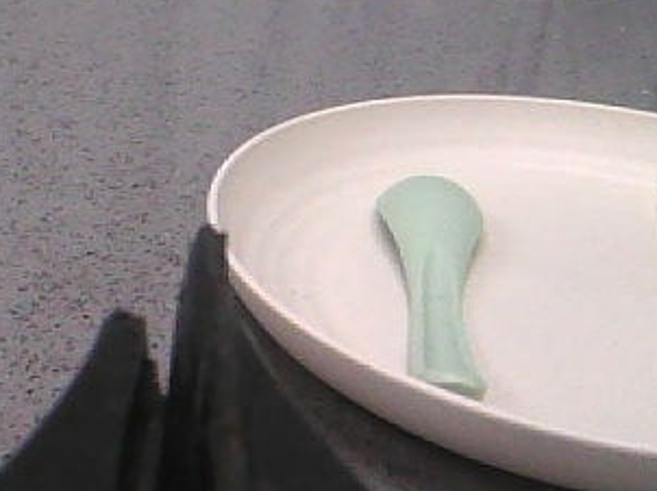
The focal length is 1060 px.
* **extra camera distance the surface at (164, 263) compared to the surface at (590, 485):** 0.102 metres.
